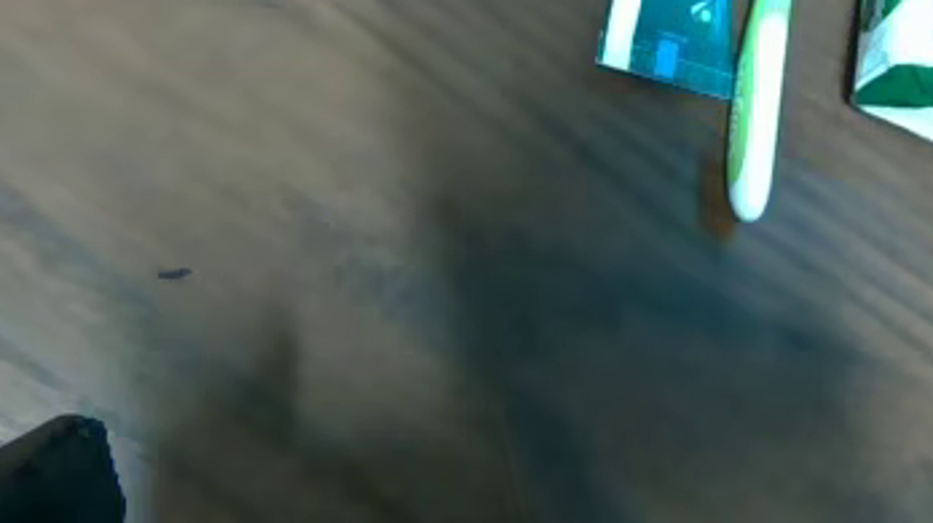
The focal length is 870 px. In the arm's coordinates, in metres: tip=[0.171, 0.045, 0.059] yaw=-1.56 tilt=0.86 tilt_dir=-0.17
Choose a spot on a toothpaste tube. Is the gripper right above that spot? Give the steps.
Toothpaste tube: at (671, 28)
Going straight down, the gripper lands at: (420, 476)
Error right in the image: about 0.052 m
Error up in the image: about 0.096 m
Image right, in the arm's axes = (cos(yaw), sin(yaw)) = (cos(-1.56), sin(-1.56)) = (0.011, -1.000)
Image up, in the arm's axes = (-sin(yaw), cos(yaw)) = (1.000, 0.011)
Move = error right * image right + error up * image up = 0.052 * (0.011, -1.000) + 0.096 * (1.000, 0.011) = (0.097, -0.051) m
Target = tip + move = (0.171, 0.045) + (0.097, -0.051) = (0.268, -0.006) m
Distance to move = sqrt(0.097^2 + (-0.051)^2) = 0.110 m
Lined up (within 0.02 m)? 0.110 >= 0.02, so no
